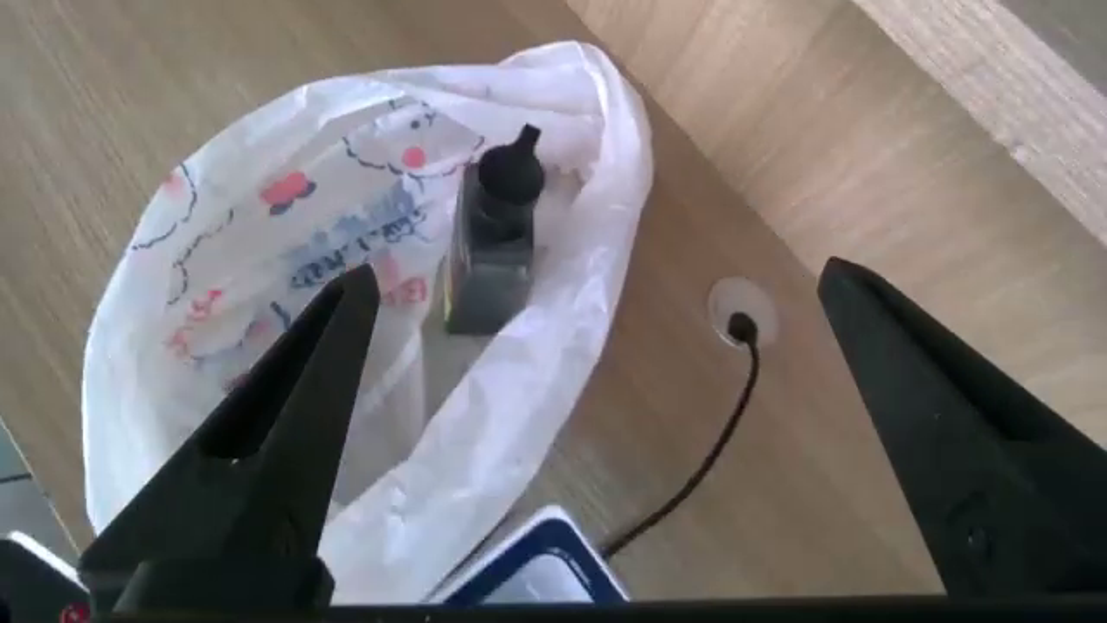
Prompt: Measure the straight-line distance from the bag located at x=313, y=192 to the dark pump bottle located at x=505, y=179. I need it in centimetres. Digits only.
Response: 14

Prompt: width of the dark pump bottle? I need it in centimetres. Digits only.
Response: 4

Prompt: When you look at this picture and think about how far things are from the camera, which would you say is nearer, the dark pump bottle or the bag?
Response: dark pump bottle

